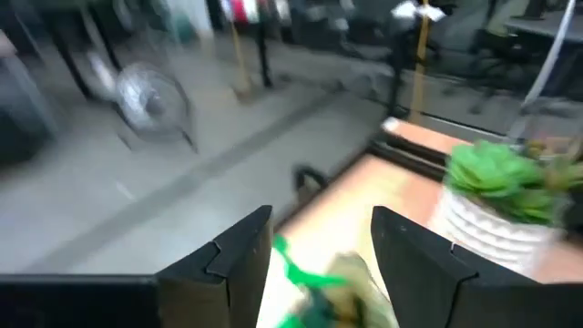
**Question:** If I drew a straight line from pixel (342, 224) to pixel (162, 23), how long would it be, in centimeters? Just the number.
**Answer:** 446

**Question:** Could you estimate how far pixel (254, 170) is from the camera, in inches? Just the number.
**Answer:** 78

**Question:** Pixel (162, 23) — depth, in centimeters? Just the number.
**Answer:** 399

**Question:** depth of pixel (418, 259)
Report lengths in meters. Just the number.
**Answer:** 0.07

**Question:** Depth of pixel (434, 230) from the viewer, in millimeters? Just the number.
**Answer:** 448

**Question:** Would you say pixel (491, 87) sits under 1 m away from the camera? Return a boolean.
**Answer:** false

